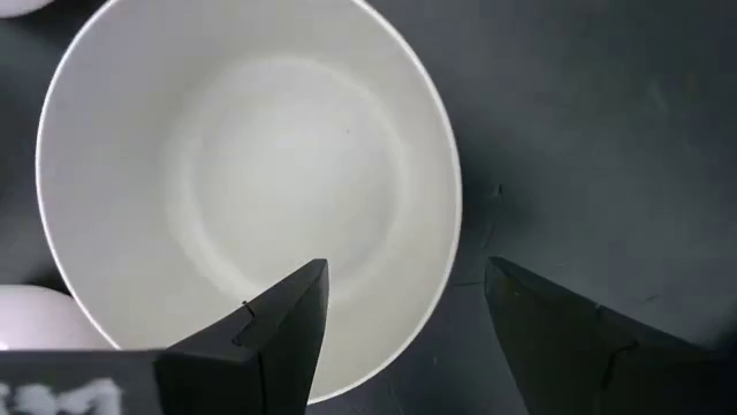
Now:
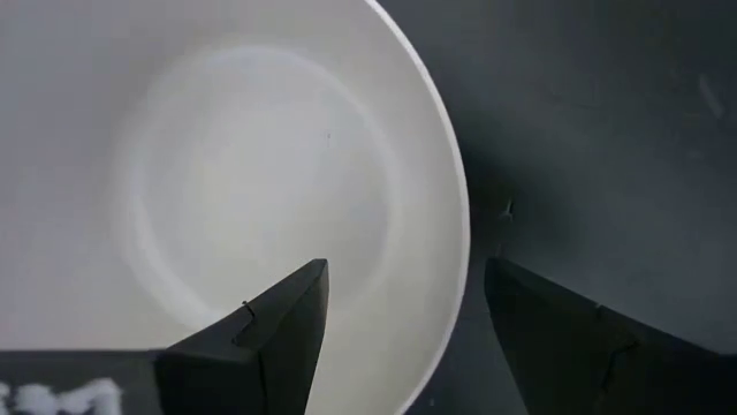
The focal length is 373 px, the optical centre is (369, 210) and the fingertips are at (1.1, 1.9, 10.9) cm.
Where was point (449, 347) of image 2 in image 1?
[436, 313]
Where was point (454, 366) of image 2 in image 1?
[448, 329]
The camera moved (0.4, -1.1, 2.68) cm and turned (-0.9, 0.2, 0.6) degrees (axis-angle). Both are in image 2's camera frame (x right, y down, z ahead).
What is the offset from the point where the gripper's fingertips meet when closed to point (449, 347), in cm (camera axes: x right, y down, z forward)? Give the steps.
Same point in image 1: (436, 313)
Lens distortion: small
Corrected for the turn = (436, 313) rotated by (0.9, -0.2, -0.6) degrees = (435, 306)
Disparity in y = 306 - 347 = -41 px
Pixels from centre = 306 - 210 = 96 px
Depth = (focal length · move down - pixels from centre · move ahead) / disparity = (373 · (-1.1) - 96 · 2.68) / (-41) = (-410.3 - 257.28) / (-41) = -667.58 / (-41) = 16.3 cm
Right of the camera = (x - centre x) · depth / focal length = (449 - 369) · 16.3 / 373 = 3.5 cm
Down from the camera = (y - centre y) · depth / focal length = (347 - 210) · 16.3 / 373 = 6.0 cm
Offset = (right, down, depth) - fingertips = (3.5, 6.0, 16.3) - (1.1, 1.9, 10.9) = (2.4, 4.1, 5.4) cm
If I closed now, would that point be between the fingertips? no
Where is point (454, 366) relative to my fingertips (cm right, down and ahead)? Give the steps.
Same point in image 1: (448, 329)
Lens distortion: small
Corrected for the turn = (448, 329) rotated by (0.9, -0.2, -0.6) degrees = (447, 322)
Disparity in y = 322 - 366 = -44 px
Pixels from centre = 322 - 210 = 112 px
Depth = (focal length · move down - pixels from centre · move ahead) / disparity = (373 · (-1.1) - 112 · 2.68) / (-44) = (-410.3 - 300.16) / (-44) = -710.46 / (-44) = 16.1 cm
Right of the camera = (x - centre x) · depth / focal length = (454 - 369) · 16.1 / 373 = 3.7 cm
Down from the camera = (y - centre y) · depth / focal length = (366 - 210) · 16.1 / 373 = 6.7 cm
Offset = (right, down, depth) - fingertips = (3.7, 6.7, 16.1) - (1.1, 1.9, 10.9) = (2.6, 4.8, 5.2) cm
If I closed now, would that point be between the fingertips? no
